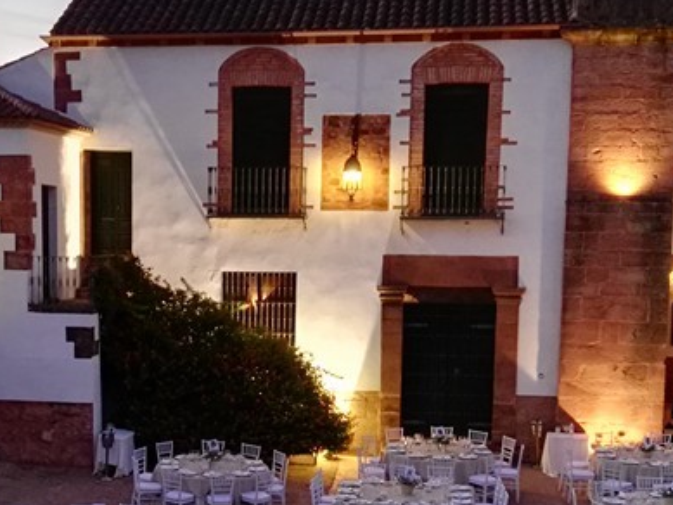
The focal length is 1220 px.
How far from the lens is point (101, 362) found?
20.1m

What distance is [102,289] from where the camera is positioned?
67.1ft

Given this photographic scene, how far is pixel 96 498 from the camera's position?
17996 mm

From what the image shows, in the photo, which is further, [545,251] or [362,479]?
[545,251]

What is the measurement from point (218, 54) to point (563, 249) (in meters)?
6.92

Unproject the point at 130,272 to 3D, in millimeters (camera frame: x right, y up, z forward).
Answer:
(-3558, -339, 20905)

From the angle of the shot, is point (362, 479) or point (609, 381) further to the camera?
point (609, 381)

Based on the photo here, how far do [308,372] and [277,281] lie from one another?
185 cm

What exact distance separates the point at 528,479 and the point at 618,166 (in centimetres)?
542

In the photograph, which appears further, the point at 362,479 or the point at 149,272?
the point at 149,272

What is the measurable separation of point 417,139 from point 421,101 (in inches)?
25.4

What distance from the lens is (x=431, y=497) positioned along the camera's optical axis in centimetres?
1594

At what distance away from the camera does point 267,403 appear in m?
20.2

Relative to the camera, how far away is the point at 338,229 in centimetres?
2177

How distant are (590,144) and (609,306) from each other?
274 cm

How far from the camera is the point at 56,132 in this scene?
2061 centimetres

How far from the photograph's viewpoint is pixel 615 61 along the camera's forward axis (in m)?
20.9

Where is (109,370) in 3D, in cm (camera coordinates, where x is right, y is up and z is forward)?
(-383, -200, 2031)

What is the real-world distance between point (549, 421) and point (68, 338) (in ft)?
27.5

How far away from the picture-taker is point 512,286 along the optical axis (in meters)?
21.3

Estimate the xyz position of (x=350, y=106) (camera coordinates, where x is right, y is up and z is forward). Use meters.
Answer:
(0.22, 2.53, 21.72)
